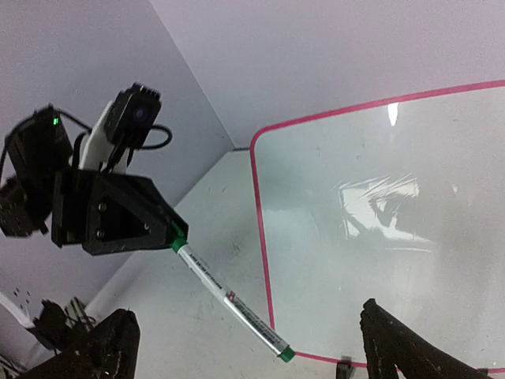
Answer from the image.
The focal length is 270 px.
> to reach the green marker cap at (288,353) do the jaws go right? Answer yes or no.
yes
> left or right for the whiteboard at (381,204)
right
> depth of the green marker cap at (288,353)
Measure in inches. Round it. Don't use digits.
six inches
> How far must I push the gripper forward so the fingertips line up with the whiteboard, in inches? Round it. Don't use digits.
six inches
